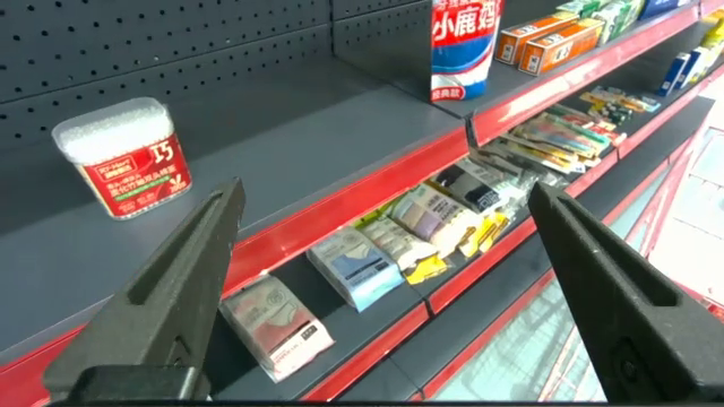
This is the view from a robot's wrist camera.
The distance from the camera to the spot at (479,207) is 0.84 m.
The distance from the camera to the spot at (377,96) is 0.54 m.
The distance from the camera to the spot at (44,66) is 0.44 m.
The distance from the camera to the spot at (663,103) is 1.39 m.
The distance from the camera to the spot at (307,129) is 0.47 m.
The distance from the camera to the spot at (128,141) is 0.32 m.
